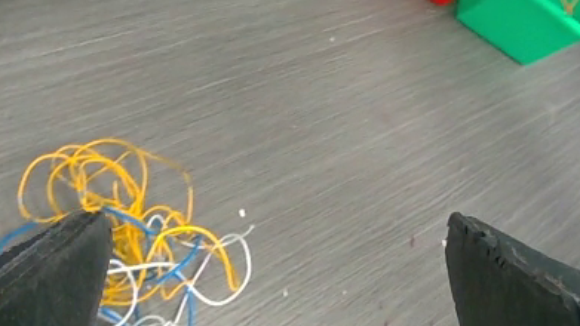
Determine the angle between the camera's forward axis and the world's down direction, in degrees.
34
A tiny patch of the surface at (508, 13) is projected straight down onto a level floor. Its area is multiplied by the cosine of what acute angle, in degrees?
86
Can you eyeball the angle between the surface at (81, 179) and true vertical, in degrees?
88
